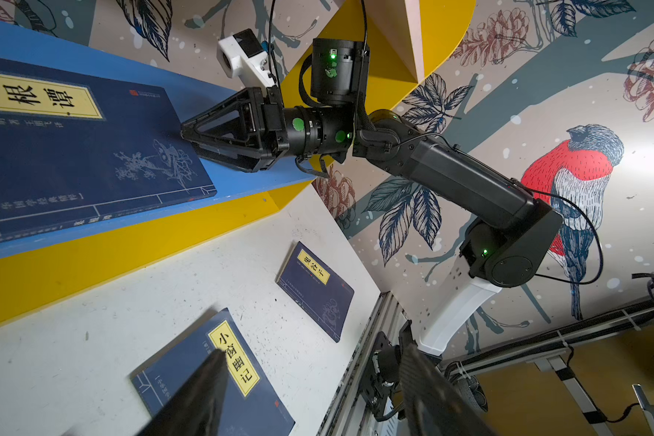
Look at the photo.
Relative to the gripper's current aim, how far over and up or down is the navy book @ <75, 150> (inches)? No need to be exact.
left: 7 inches, then up: 2 inches

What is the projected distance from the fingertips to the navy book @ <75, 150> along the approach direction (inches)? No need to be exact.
about 5 inches

